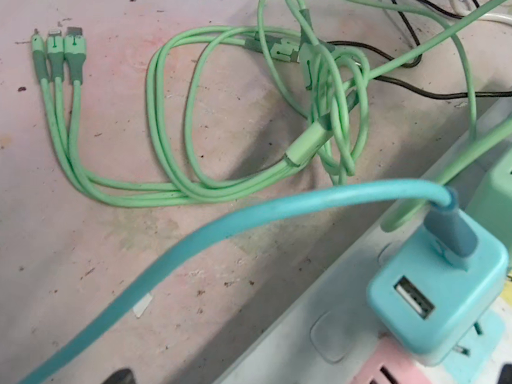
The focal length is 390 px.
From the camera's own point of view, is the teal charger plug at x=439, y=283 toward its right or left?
right

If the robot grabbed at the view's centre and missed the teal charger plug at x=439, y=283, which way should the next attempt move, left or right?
right

